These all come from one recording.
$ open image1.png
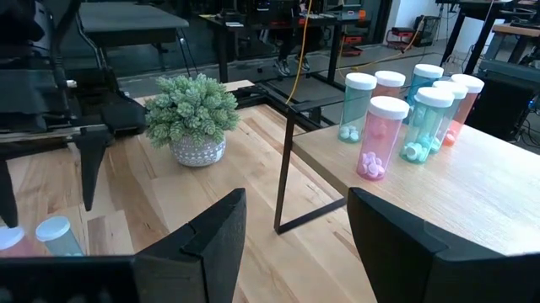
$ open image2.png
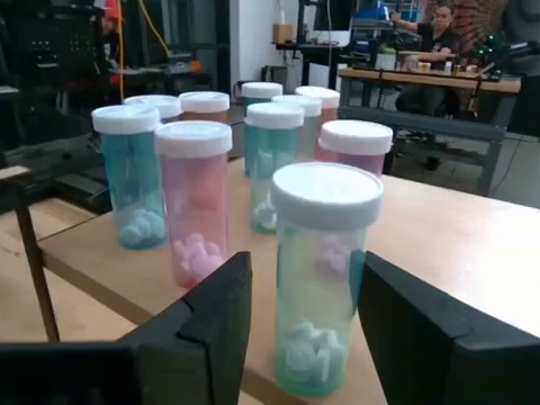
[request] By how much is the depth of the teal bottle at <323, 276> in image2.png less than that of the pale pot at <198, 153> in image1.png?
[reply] 34.6 centimetres
